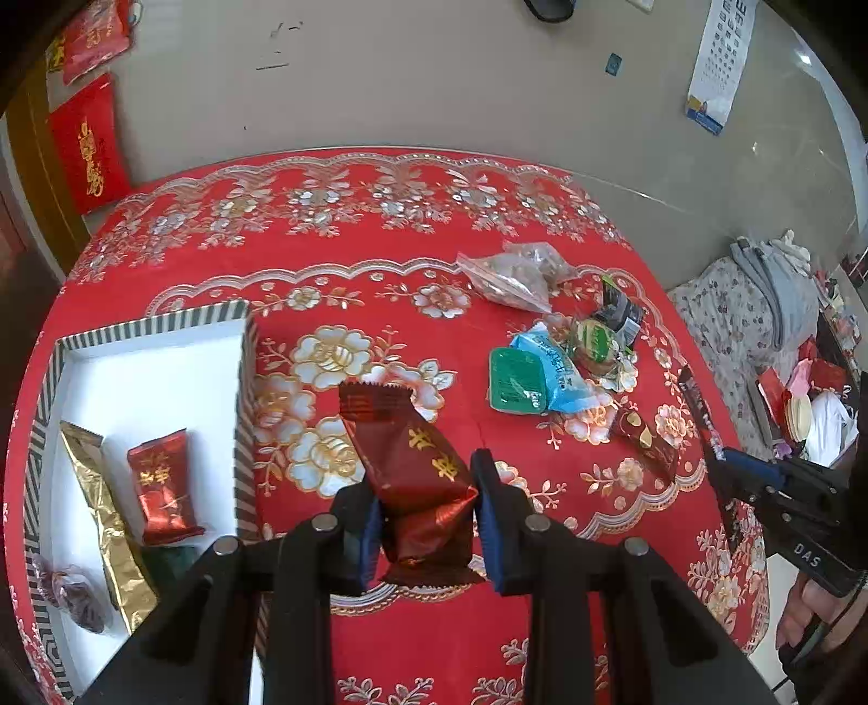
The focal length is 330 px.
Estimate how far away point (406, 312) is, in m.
0.28
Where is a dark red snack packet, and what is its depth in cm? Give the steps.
Position in the image: (413, 467)
Endpoints: (374, 493), (467, 468)
Size in pixels = √((467 − 374)² + (493 − 468)²) = 96 px
Actual size ≈ 2.8 cm
Distance = focal length × actual size ÷ size in pixels = 330 × 2.8 ÷ 96 = 9.6 cm
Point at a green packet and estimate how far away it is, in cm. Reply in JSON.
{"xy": [516, 380], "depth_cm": 23.5}
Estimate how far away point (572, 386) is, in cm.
23.3
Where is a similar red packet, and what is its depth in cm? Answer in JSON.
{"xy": [163, 488], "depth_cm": 14.5}
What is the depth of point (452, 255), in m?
0.32
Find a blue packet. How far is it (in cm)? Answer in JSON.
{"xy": [559, 364], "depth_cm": 23.9}
